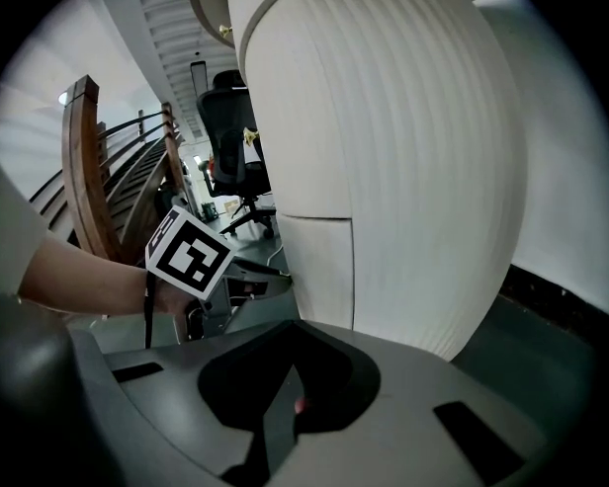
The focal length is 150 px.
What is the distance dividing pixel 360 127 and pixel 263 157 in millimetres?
987

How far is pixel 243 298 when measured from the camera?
0.181 m

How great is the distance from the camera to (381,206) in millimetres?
96

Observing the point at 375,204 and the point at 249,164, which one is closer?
the point at 375,204

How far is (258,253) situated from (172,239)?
66.9 cm

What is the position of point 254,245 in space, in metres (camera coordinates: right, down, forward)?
(-0.308, 0.012, 0.890)

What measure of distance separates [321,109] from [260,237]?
3.243 feet

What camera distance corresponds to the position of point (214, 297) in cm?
14.0

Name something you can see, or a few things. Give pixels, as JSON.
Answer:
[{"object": "wooden stair rail", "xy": [86, 157]}]

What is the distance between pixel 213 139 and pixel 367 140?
1.089 metres

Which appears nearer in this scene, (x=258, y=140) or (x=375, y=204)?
(x=375, y=204)

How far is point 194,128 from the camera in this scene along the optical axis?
115.35 inches

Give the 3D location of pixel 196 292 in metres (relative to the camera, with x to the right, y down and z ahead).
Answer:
(-0.105, 0.048, 0.121)

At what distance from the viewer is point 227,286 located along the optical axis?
0.484 ft

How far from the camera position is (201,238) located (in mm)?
124

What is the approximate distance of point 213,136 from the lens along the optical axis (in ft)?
2.414

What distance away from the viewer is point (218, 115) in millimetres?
681

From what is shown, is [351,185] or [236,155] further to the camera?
[236,155]
